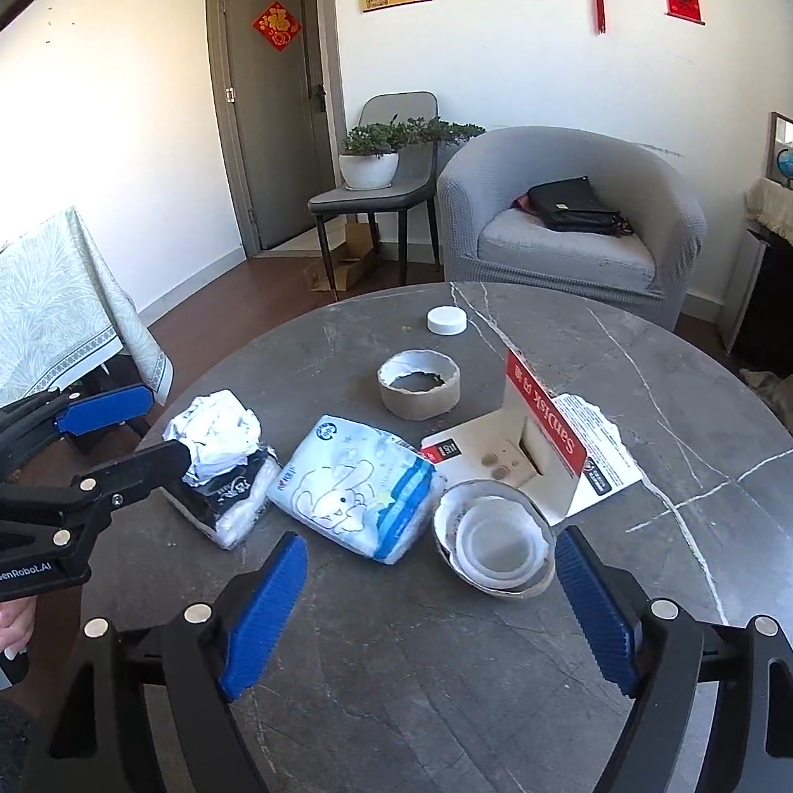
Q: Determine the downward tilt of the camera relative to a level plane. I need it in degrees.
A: 40
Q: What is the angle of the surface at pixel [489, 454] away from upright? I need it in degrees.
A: 86
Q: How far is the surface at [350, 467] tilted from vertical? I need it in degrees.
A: 79
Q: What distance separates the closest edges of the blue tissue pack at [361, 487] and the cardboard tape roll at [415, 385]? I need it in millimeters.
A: 32
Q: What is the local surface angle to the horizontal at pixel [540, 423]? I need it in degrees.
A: 86
